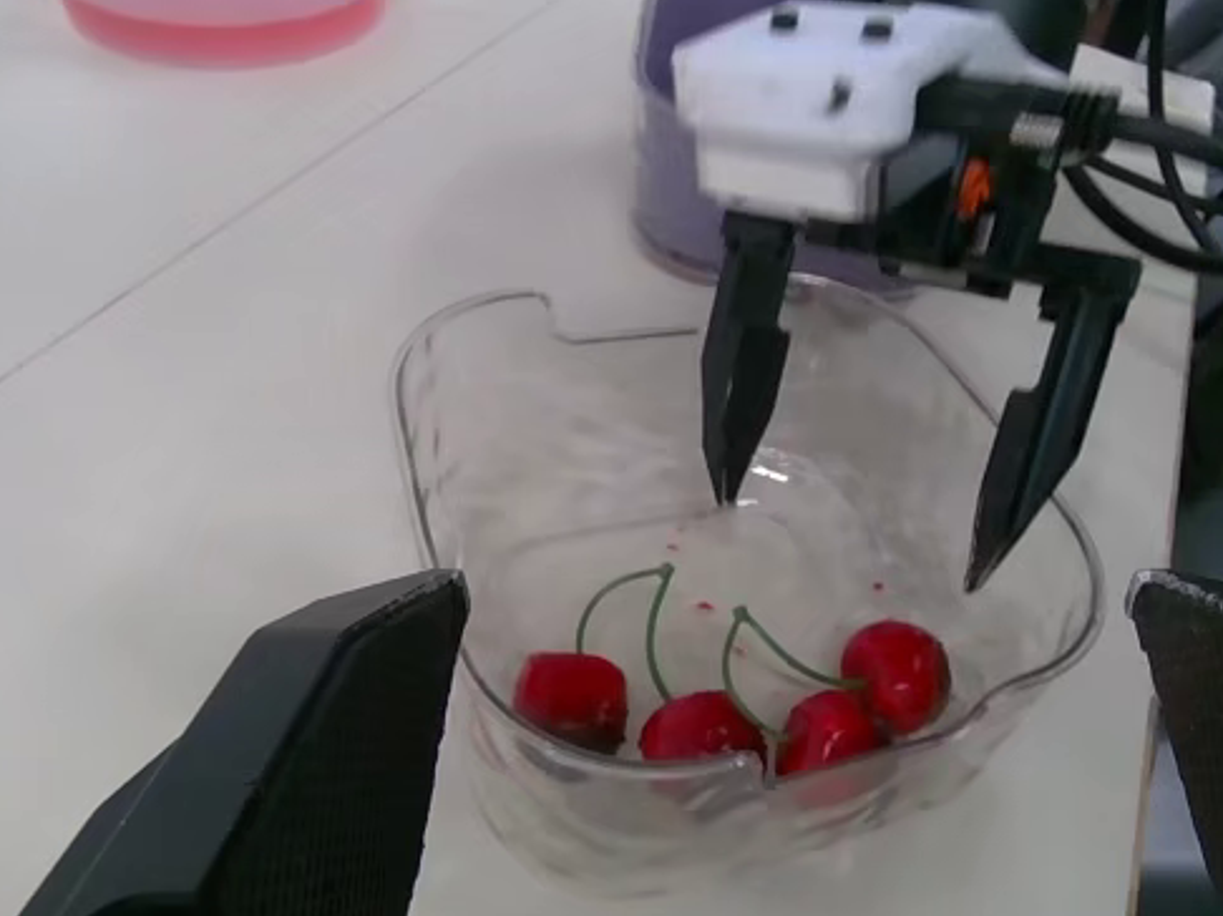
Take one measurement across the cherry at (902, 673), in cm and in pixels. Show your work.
Physical span ≈ 3.0 cm
Endpoints: (868, 627), (935, 718)
Span in pixels = √((935 - 868)² + (718 - 627)²) = 113 px
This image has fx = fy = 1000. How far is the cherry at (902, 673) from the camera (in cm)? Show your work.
Depth = focal length × physical span / span in pixels = 1000 × 3.0 / 113 = 26.5 cm
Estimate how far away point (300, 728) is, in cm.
6.6
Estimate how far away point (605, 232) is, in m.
0.43
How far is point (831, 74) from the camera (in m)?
0.17
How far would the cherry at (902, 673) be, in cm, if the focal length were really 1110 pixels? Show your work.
Depth = focal length × physical span / span in pixels = 1110 × 3.0 / 113 = 29.5 cm
